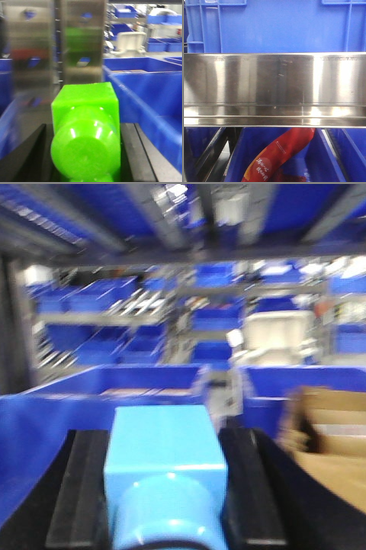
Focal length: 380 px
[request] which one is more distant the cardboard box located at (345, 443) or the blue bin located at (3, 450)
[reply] the blue bin
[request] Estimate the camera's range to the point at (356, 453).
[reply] 14.0 in
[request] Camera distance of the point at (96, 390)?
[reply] 42.6 in
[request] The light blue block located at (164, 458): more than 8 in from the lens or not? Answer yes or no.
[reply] no
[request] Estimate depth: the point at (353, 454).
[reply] 14.0 in
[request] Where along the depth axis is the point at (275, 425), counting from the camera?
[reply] 26.7 in
